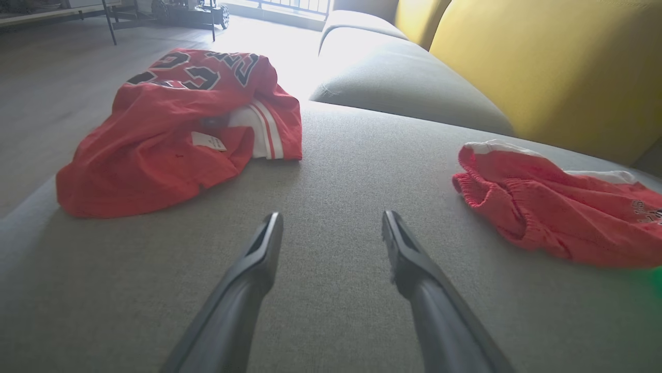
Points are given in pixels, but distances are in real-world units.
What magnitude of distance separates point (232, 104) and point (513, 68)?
0.824 metres

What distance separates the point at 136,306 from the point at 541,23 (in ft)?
3.284

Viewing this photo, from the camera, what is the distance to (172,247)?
184 mm

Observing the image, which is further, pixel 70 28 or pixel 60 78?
pixel 70 28

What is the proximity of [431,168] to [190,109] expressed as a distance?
272 millimetres

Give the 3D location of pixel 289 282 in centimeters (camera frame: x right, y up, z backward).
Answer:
(-2.8, -7.4, -18.0)

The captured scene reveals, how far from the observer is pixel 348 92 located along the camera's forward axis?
626 millimetres

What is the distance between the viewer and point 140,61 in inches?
57.39

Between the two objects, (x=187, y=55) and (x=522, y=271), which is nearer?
(x=522, y=271)

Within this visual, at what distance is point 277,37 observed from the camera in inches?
95.53

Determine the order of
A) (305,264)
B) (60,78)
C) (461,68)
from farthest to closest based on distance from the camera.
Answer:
(60,78) → (461,68) → (305,264)

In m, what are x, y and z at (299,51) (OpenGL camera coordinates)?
(-0.252, 1.080, -2.145)

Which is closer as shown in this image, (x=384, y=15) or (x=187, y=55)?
(x=187, y=55)

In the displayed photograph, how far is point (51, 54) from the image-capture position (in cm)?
137.7

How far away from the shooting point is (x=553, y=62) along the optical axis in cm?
60.1

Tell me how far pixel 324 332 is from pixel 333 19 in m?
1.879

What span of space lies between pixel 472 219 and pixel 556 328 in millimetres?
105

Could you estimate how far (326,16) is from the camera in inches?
118.18

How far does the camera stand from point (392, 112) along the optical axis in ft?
2.096

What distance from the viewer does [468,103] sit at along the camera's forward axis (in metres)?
0.668

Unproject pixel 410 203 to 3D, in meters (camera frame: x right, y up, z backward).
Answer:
(0.081, -0.025, -0.254)

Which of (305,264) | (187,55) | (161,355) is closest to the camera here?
(161,355)

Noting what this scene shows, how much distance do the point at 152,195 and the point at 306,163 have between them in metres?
0.144
